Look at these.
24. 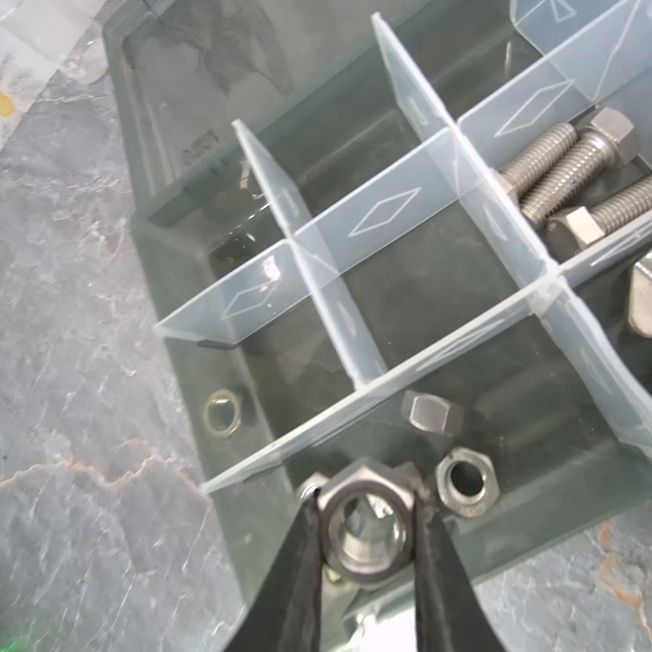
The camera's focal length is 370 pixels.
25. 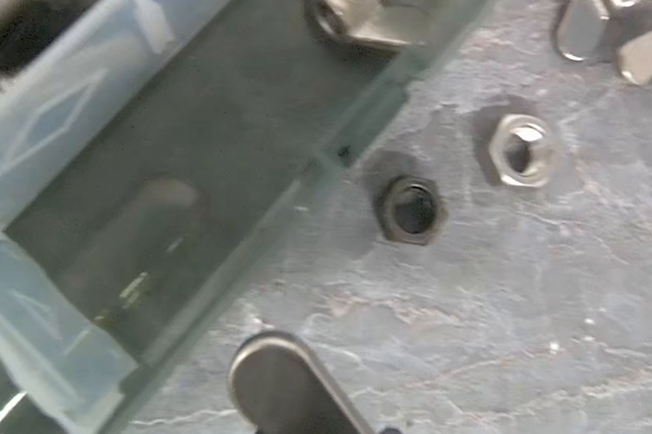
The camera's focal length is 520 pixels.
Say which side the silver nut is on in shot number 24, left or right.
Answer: Right
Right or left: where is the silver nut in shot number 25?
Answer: Right
